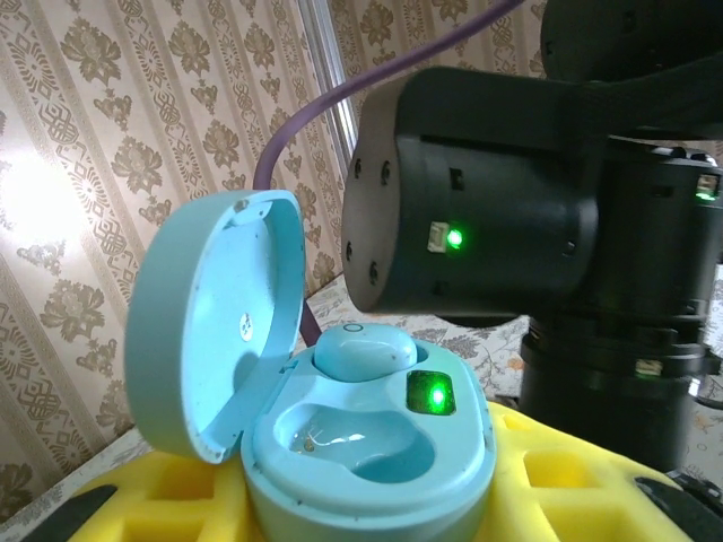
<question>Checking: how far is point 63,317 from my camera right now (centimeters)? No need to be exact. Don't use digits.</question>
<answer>Forty-nine centimetres.</answer>
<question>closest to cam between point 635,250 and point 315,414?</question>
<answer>Point 315,414.</answer>
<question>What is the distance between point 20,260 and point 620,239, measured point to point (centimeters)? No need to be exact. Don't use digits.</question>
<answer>Fifty-five centimetres.</answer>
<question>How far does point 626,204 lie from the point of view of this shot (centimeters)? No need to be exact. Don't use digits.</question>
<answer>Thirteen centimetres.</answer>
